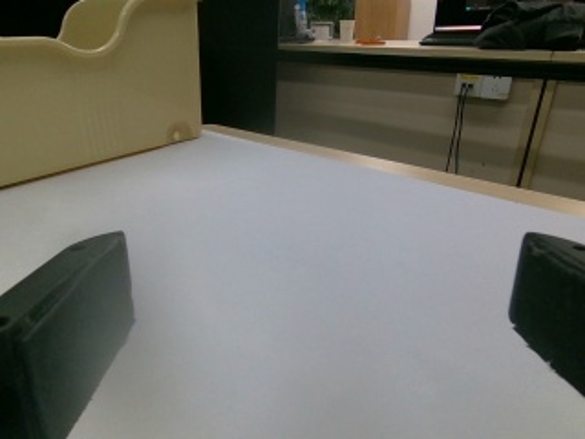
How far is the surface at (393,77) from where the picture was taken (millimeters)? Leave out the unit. 1594
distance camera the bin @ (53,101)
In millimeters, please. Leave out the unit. 444
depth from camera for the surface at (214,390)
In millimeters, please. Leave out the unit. 199
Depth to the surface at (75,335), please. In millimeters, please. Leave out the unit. 69
